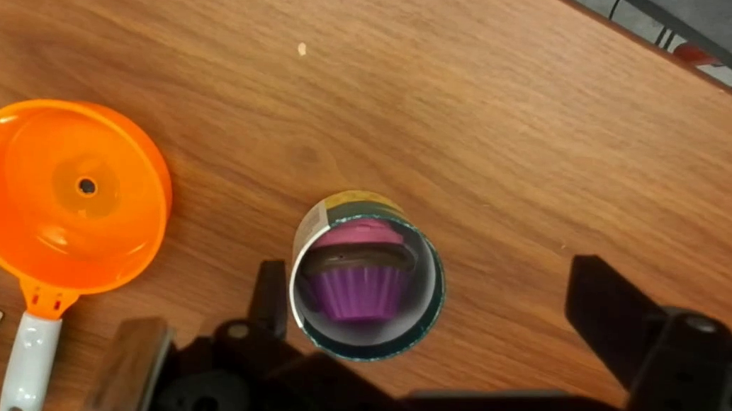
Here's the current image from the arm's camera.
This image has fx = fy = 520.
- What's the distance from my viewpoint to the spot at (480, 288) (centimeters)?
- 28 cm
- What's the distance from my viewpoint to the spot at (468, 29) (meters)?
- 0.26 m
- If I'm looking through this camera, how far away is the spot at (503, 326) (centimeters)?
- 29 cm
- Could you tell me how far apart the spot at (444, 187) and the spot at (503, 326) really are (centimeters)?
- 9 cm
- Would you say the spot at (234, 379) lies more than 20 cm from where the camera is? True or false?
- False
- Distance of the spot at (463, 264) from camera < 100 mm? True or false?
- False
